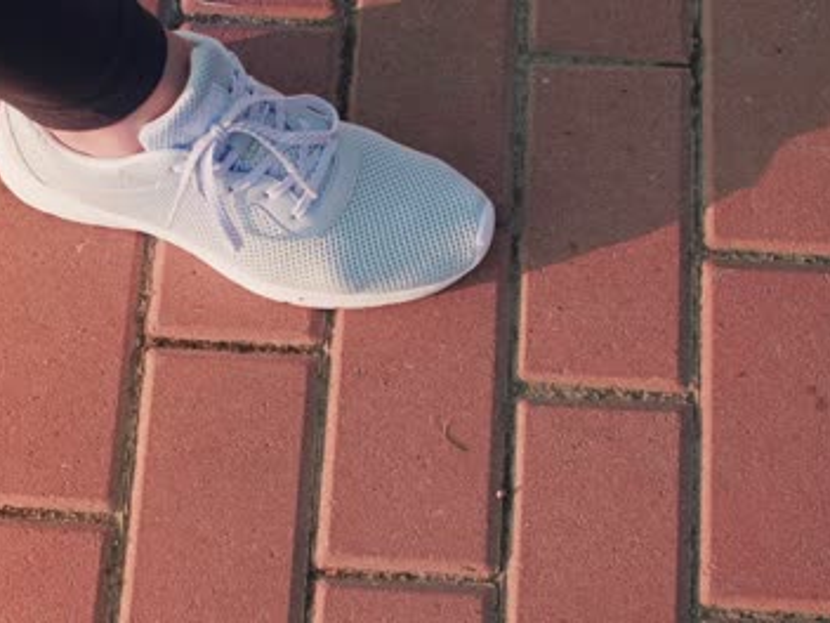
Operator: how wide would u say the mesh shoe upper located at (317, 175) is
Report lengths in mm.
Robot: It's about 104 millimetres across.
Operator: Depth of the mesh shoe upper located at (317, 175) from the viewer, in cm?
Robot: Roughly 92.1 centimetres from the viewpoint.
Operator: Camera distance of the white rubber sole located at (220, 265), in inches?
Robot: It's 37.7 inches away.
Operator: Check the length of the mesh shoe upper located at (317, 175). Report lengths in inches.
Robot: I'd guess 10.3 inches.
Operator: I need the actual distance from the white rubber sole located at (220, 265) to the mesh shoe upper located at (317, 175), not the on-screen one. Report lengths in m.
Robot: That's roughly 0.080 metres.
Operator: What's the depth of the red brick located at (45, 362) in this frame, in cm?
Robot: I'd say 97.2 centimetres.
